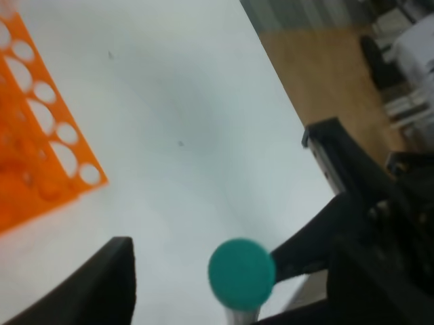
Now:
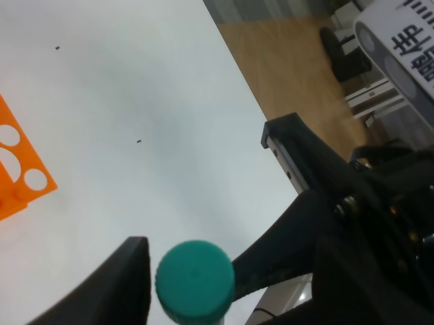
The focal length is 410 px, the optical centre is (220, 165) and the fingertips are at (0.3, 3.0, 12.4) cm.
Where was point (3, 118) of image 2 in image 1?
[62, 117]
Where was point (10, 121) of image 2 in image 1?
[68, 120]
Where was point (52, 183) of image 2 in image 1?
[104, 177]
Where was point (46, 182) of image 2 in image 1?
[98, 176]
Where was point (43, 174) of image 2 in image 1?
[95, 168]
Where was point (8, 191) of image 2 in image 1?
[64, 183]
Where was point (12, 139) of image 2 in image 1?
[69, 136]
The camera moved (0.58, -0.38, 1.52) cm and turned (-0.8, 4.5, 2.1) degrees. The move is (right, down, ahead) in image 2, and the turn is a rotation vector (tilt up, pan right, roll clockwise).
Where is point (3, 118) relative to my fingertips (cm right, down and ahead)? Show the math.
In image 1: (62, 117)
Lens distortion: small
With the camera's turn undone = (62, 117) rotated by (0.8, -4.5, -2.1) degrees = (22, 116)
Disparity in x = 22 - 3 = 19 px
Pixels from centre = 22 - 220 = -198 px
Depth = (focal length · move right - pixels from centre · move ahead) / disparity = (410 · 0.58 - (-198) · 1.52) / 19 = (237.8 - (-300.96)) / 19 = 538.76 / 19 = 28.4 cm
Right of the camera = (x - centre x) · depth / focal length = (3 - 220) · 28.4 / 410 = -15.0 cm
Down from the camera = (y - centre y) · depth / focal length = (118 - 165) · 28.4 / 410 = -3.3 cm
Offset = (right, down, depth) - fingertips = (-15.0, -3.3, 28.4) - (0.3, 3.0, 12.4) = (-15.3, -6.3, 16.0) cm
Between the fingers? no
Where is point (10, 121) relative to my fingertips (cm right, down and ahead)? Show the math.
In image 1: (68, 120)
Lens distortion: small
With the camera's turn undone = (68, 120) rotated by (0.8, -4.5, -2.1) degrees = (28, 119)
Disparity in x = 28 - 10 = 18 px
Pixels from centre = 28 - 220 = -192 px
Depth = (focal length · move right - pixels from centre · move ahead) / disparity = (410 · 0.58 - (-192) · 1.52) / 18 = (237.8 - (-291.84)) / 18 = 529.64 / 18 = 29.4 cm
Right of the camera ≈ -14.9 cm
Down from the camera ≈ -3.1 cm
Offset = (right, down, depth) - fingertips = (-14.9, -3.1, 29.4) - (0.3, 3.0, 12.4) = (-15.2, -6.1, 17.0) cm
Between the fingers? no
